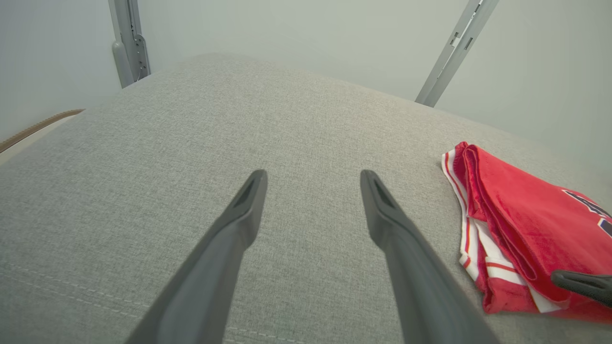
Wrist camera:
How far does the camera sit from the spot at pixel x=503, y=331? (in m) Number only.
0.180

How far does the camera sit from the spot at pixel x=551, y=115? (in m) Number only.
0.766

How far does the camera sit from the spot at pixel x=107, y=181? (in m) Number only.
0.193

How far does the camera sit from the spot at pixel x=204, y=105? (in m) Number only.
0.294

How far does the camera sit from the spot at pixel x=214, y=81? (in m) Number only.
0.353

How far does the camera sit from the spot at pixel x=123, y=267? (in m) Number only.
0.159

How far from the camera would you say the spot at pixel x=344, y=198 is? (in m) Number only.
0.229

